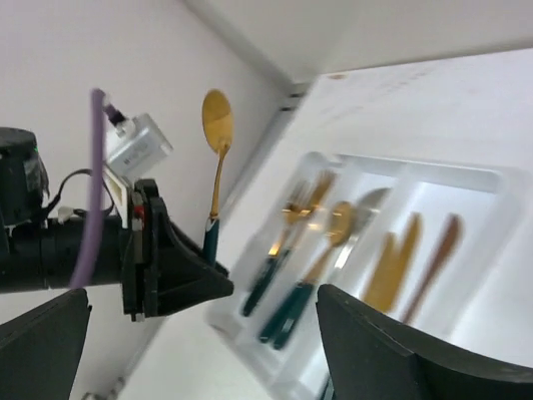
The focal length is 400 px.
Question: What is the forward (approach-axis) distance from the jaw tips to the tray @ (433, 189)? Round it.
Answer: Still 21 cm.

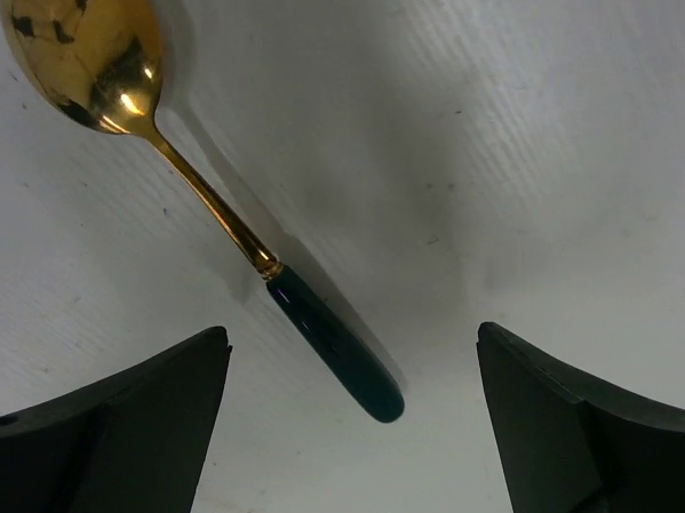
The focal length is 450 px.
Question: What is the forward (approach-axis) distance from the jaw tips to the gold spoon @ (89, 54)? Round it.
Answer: Still 3 cm.

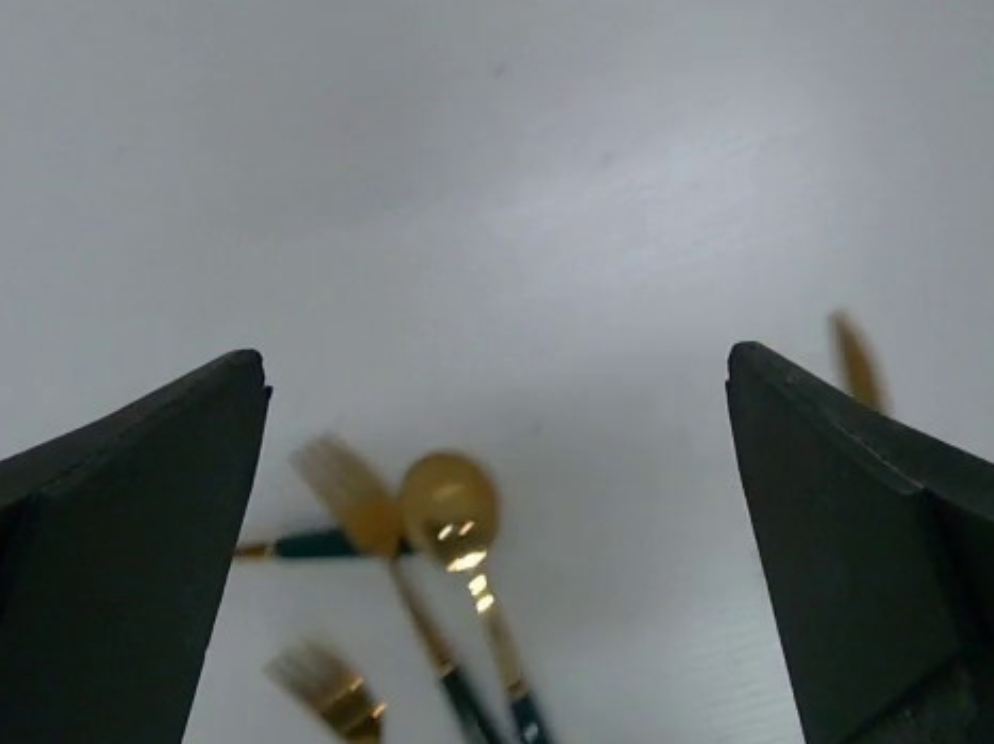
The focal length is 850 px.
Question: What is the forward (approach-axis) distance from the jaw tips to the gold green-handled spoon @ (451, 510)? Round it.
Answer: Still 7 cm.

